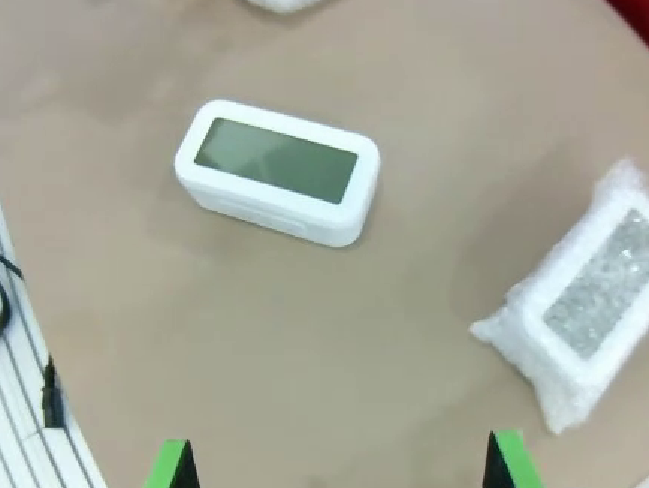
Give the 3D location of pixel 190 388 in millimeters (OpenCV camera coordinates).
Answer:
(-94, 100, 363)

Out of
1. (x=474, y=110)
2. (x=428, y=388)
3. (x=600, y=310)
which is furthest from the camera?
(x=474, y=110)

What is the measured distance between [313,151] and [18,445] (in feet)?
1.408

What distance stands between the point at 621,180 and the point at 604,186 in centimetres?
1.4

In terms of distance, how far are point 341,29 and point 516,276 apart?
26.1 centimetres

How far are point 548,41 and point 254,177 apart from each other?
0.987ft

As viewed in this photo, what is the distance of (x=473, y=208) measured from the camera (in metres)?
0.397

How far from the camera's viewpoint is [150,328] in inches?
14.93

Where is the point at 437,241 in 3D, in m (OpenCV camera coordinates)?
(0.082, -0.002, 0.389)

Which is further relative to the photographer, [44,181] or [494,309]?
[44,181]

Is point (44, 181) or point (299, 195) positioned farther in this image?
point (44, 181)

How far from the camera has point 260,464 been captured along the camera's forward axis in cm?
34.4

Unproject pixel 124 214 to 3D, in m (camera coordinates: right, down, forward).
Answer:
(-0.157, -0.025, 0.411)

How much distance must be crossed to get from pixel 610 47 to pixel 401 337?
1.130 ft

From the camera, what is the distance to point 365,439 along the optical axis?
34.5cm

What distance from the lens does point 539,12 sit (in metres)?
0.461

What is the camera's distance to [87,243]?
15.97 inches

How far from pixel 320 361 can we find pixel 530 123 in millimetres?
255

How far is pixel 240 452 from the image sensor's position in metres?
0.347

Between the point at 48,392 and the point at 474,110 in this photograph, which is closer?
the point at 474,110

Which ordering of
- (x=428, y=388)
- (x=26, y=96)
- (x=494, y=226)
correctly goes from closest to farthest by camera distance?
(x=428, y=388), (x=494, y=226), (x=26, y=96)

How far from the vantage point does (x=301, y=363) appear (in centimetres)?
36.5

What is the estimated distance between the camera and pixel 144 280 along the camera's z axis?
1.286 feet
